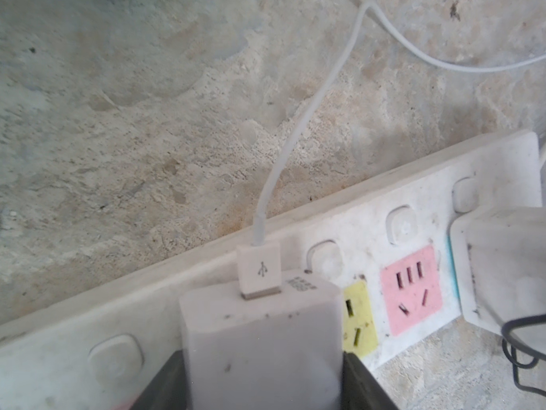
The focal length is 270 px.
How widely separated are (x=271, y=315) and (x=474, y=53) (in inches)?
7.43

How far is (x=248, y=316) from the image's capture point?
0.231 ft

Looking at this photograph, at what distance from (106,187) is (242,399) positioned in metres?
0.087

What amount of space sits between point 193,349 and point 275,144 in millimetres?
88

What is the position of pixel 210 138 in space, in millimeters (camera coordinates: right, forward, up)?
(-28, 116, 27)

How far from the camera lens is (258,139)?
0.124 metres

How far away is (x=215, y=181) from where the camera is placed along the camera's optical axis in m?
0.119

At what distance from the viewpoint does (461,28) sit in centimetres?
15.9

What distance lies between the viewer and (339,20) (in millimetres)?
132

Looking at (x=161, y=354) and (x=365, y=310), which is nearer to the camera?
(x=161, y=354)

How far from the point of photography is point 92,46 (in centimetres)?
9.8

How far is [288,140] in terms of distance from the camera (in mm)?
129

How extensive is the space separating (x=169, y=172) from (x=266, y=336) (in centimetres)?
7.4

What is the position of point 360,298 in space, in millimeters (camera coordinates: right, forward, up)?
(37, 115, -38)

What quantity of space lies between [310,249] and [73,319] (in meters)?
0.080

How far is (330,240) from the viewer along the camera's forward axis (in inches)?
4.25

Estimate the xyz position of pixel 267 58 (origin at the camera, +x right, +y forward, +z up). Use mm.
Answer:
(-3, 122, 62)

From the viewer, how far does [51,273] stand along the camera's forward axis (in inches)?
3.95

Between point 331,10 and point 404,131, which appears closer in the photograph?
point 331,10

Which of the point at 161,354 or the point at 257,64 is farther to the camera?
the point at 257,64

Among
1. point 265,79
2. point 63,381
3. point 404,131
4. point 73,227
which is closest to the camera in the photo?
point 63,381

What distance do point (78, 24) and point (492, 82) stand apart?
22.1cm

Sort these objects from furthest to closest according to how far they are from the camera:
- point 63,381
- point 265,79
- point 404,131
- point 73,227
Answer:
1. point 404,131
2. point 265,79
3. point 73,227
4. point 63,381
